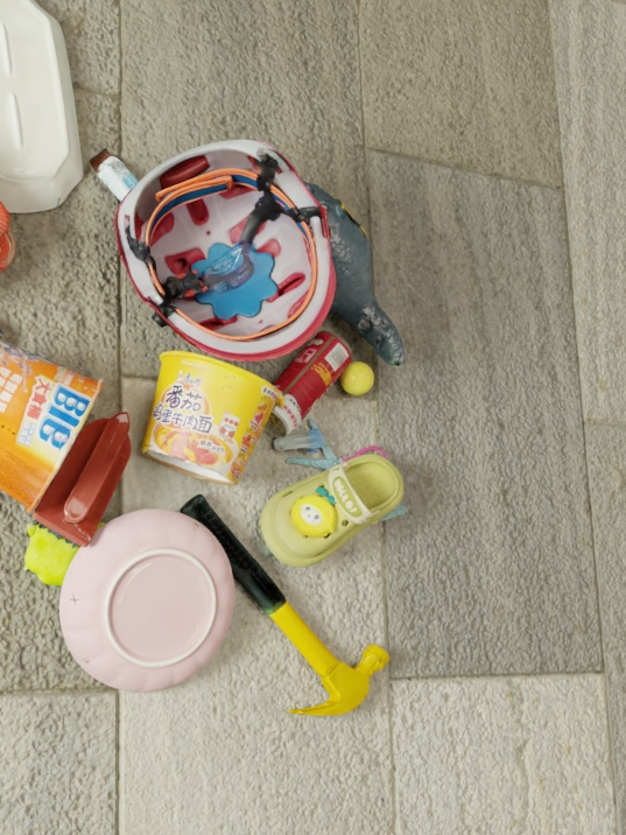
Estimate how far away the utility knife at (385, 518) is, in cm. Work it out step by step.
Edge pixels: (258, 531), (411, 511)
Physical size parallel to the image plane ≈ 17.8 cm
Size in pixels = √((411 - 258)² + (531 - 511)²) = 154 px
Focal length ≈ 1070 px
Distance from the camera = focal length · physical size / size in pixels = 1070 · 17.8 / 154 = 123.7 cm
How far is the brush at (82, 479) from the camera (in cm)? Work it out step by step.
Edge pixels: (127, 413), (57, 534)
Physical size parallel to the image plane ≈ 14.1 cm
Size in pixels = √((127 - 57)² + (534 - 413)²) = 140 px
Distance from the camera = focal length · physical size / size in pixels = 1070 · 14.1 / 140 = 107.8 cm
